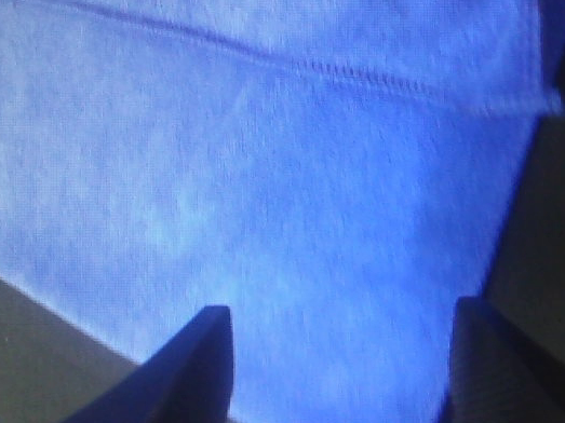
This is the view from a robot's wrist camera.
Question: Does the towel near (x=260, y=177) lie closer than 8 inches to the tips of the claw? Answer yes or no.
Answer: yes

